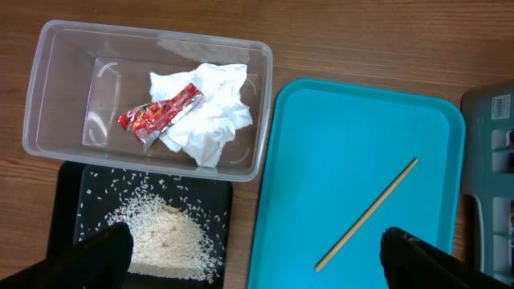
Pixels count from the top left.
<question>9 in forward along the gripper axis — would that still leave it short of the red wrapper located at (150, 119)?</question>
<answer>Yes</answer>
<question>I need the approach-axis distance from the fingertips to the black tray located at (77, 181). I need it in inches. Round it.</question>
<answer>11 in</answer>
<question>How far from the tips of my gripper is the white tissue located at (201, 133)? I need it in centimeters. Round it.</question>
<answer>33 cm</answer>
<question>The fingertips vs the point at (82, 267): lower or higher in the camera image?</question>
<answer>Higher</answer>
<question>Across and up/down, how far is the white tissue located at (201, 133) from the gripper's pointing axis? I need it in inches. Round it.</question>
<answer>Left: 4 in, down: 4 in</answer>
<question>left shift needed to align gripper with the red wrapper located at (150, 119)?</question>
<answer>Yes</answer>
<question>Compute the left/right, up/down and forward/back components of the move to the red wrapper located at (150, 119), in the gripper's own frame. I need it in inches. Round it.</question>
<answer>Left: 7 in, down: 3 in, forward: 12 in</answer>
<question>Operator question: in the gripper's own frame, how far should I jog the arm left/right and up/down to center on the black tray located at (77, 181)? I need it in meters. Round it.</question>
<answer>Left: 0.30 m, down: 0.17 m</answer>
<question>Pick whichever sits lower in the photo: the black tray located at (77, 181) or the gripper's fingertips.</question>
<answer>The gripper's fingertips</answer>
